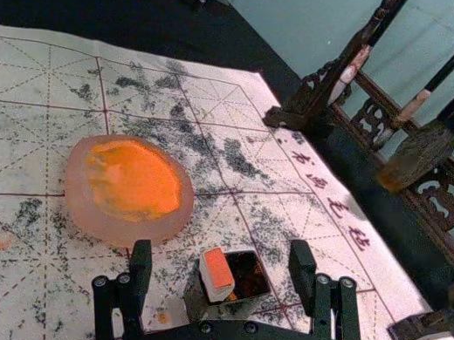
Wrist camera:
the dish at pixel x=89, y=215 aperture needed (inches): 3.6
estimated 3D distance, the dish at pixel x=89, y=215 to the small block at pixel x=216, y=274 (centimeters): 10.4
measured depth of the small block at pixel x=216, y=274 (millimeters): 152
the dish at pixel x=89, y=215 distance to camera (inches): 8.6
